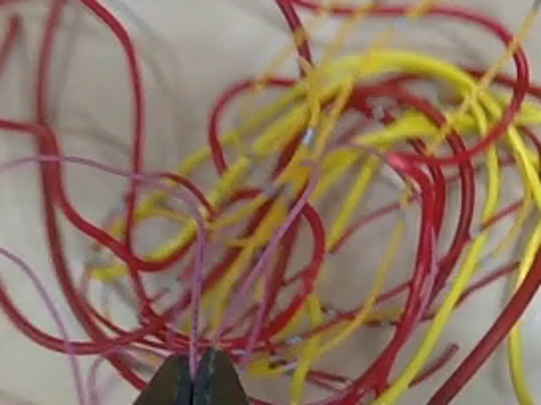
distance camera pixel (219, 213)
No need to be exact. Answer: 22 centimetres
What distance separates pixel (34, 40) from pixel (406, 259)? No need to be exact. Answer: 13 centimetres
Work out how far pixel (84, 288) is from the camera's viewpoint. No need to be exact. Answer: 23 centimetres
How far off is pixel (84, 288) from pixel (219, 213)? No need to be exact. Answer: 5 centimetres
